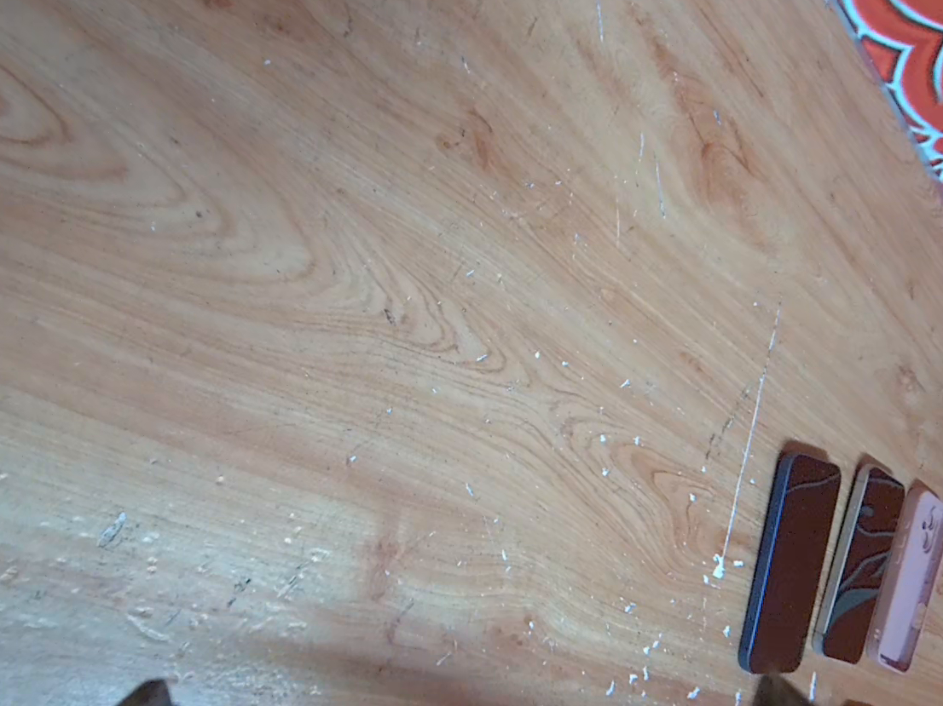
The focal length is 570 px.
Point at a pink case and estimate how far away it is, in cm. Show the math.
Location: (927, 516)
Opposite edges: (886, 666), (932, 493)
Apparent size = sqrt((932 - 886)**2 + (666 - 493)**2) = 179 px
Real size ~ 15.3 cm
Depth = focal length * real size / apparent size = 570 * 15.3 / 179 = 48.7 cm
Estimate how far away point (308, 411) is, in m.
0.229
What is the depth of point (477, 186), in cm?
26.1
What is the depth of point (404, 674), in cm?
26.1
